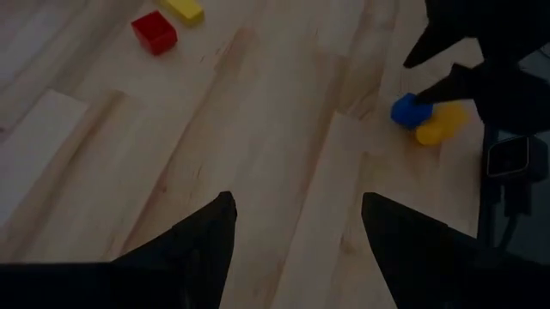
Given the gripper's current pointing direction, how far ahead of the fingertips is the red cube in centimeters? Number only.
21.6
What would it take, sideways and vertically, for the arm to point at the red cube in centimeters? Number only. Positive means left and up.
[13.9, 8.2]
